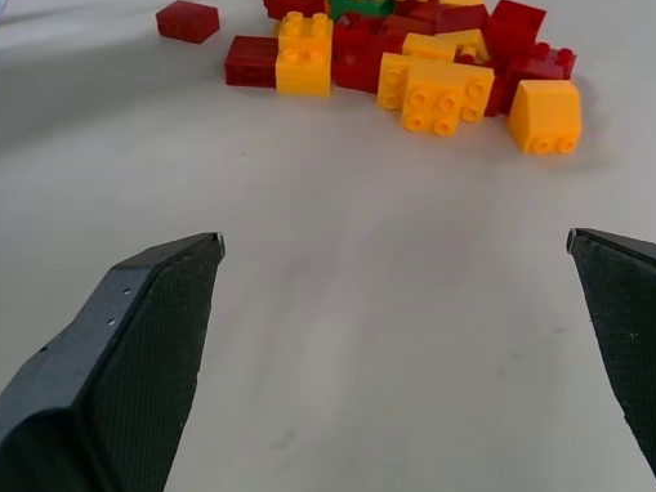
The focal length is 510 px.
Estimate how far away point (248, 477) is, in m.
0.14
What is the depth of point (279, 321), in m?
0.18
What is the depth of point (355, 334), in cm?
18.1
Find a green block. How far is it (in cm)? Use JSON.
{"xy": [366, 7], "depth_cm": 33.3}
